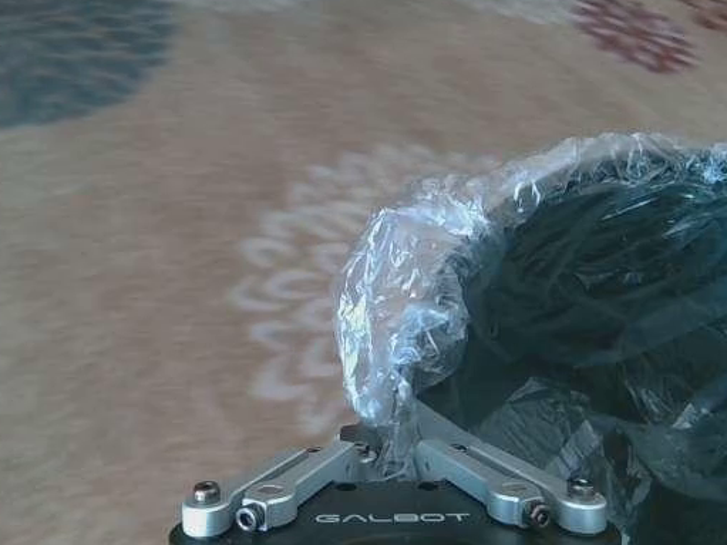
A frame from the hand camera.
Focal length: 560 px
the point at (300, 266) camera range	57 centimetres
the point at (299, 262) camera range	58 centimetres
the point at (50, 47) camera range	69 centimetres
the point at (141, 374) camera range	48 centimetres
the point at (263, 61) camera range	75 centimetres
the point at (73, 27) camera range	71 centimetres
